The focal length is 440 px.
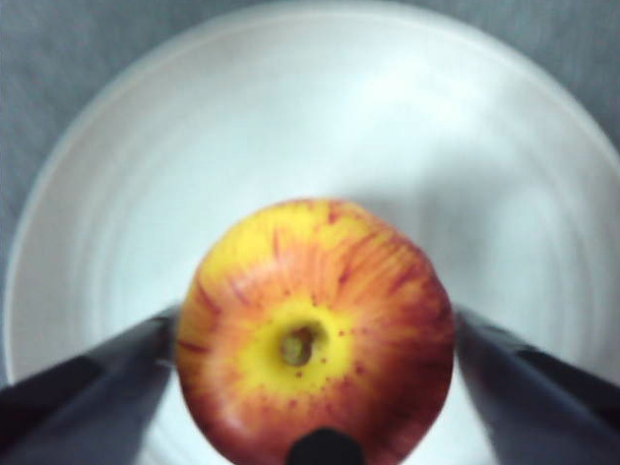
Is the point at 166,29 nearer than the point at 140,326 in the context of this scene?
No

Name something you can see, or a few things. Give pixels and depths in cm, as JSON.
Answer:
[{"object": "apple", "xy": [315, 383], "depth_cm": 9.7}, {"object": "pale plate", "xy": [487, 172], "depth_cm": 15.9}]

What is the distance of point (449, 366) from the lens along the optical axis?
0.10m

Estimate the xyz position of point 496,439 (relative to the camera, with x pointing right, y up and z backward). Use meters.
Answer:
(0.045, -0.051, -0.108)

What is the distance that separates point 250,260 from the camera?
0.332 feet

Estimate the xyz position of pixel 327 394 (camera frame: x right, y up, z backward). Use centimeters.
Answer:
(0.4, -3.5, -9.6)

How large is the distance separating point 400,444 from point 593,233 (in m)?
0.10

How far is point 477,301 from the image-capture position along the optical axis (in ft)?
0.51

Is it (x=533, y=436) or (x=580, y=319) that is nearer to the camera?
(x=533, y=436)

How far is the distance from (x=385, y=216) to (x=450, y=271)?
0.03 meters

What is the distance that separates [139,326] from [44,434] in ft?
0.13

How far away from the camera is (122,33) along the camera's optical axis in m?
0.18

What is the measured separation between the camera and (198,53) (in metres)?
0.18

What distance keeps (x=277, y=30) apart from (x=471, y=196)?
0.10m

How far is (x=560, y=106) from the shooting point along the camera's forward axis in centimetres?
15.6

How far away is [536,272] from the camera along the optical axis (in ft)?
0.50

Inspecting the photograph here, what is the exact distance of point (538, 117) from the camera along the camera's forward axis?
0.15 meters
